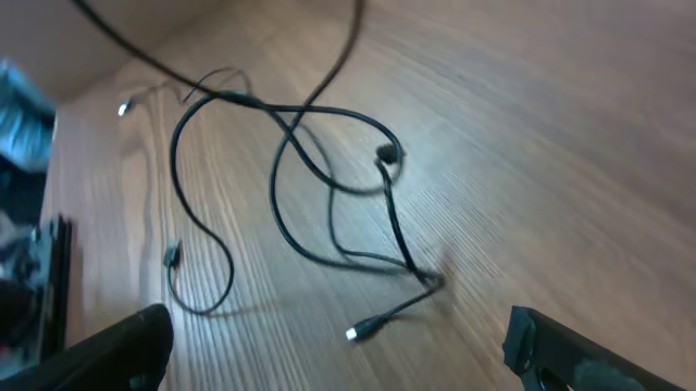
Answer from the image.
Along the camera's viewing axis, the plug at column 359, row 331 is 26.7 centimeters out.
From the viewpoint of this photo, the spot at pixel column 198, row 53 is 64.8 centimeters away.
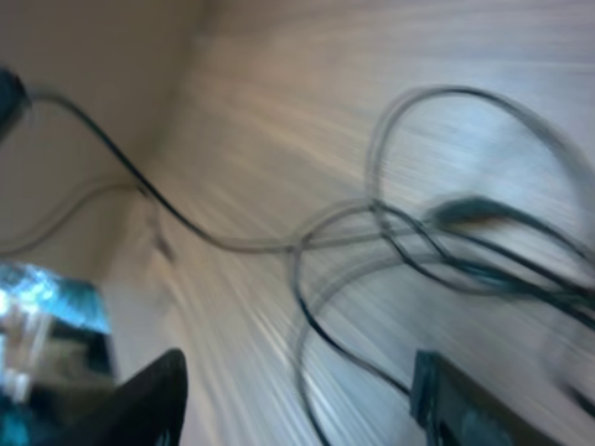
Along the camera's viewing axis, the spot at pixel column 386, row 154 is 27.9 centimeters out.
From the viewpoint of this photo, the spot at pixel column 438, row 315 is 22.0 centimeters away.
